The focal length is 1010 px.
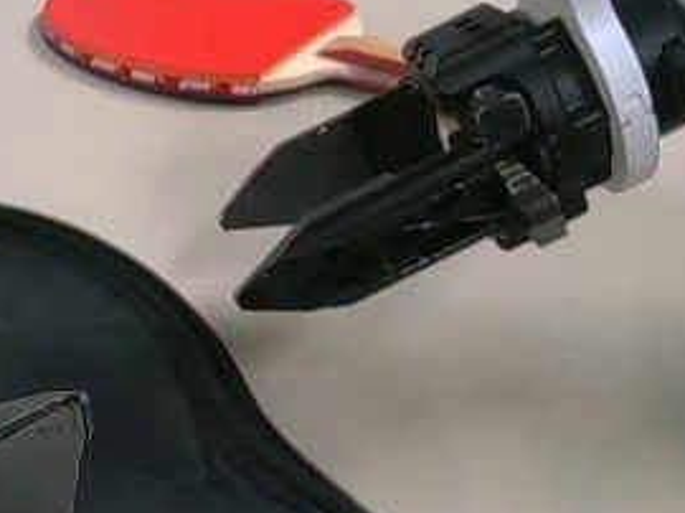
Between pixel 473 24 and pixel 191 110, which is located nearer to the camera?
pixel 473 24

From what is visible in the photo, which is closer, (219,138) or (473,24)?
(473,24)

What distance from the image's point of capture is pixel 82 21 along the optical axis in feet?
1.68

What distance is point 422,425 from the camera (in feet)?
1.03

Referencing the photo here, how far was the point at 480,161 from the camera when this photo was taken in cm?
26.5

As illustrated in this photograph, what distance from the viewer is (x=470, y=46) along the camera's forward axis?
0.28 meters

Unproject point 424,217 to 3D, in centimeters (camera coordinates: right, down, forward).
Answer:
(2.2, -1.0, 27.1)

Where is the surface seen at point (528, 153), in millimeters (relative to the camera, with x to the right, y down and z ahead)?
(49, -27, 267)

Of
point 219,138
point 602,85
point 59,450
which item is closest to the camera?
point 59,450

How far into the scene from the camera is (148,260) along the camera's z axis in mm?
377

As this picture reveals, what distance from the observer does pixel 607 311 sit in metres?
0.37

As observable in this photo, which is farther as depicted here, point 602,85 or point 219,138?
point 219,138

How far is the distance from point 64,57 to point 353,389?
0.919 ft

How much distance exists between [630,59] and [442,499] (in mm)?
133

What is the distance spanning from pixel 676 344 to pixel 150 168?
23.1 cm

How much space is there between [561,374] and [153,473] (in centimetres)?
14.2

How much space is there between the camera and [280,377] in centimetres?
32.5

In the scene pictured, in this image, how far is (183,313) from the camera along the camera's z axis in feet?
1.06

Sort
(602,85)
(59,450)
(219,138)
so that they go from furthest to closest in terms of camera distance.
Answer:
(219,138) → (602,85) → (59,450)

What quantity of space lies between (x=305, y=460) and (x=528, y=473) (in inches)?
2.77

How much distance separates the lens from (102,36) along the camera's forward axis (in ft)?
1.64

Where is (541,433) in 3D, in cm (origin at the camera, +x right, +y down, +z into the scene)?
(6.3, 5.6, 31.5)

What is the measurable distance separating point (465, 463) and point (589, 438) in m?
0.04
